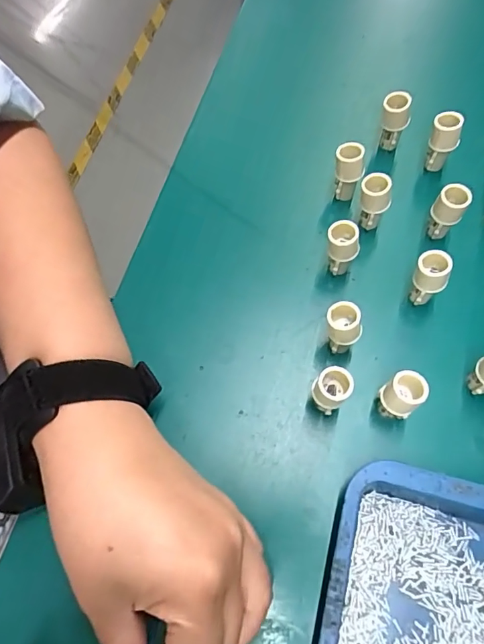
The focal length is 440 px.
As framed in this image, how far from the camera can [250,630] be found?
8.32 inches

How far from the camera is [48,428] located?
8.06 inches

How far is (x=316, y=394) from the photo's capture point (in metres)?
0.247

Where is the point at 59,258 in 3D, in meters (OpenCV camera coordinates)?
(-0.101, -0.035, 0.244)

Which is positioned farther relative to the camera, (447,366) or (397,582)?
(447,366)

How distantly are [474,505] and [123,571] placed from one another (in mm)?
174

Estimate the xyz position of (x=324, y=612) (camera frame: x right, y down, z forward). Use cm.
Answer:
(3.9, 13.9, 21.0)

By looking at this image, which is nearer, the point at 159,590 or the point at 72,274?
the point at 159,590

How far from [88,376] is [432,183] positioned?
284mm

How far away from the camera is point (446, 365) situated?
279mm

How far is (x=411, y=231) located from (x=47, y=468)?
0.911 ft

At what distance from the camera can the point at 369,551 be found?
23.1 centimetres

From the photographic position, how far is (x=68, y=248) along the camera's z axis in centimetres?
25.0

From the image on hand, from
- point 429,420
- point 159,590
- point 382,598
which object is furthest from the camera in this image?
point 429,420

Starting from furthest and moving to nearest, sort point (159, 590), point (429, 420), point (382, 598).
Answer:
point (429, 420)
point (382, 598)
point (159, 590)

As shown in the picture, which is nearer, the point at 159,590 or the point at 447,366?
the point at 159,590

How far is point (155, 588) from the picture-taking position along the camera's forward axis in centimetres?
17.5

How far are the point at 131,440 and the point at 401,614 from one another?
16.4 cm

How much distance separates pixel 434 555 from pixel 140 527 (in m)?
0.157

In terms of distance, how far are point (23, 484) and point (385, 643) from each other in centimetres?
20.0

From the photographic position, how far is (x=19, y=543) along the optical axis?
25.1 centimetres

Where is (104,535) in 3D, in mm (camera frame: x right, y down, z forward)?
(-58, 89, 183)

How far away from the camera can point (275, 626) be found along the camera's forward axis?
0.227m
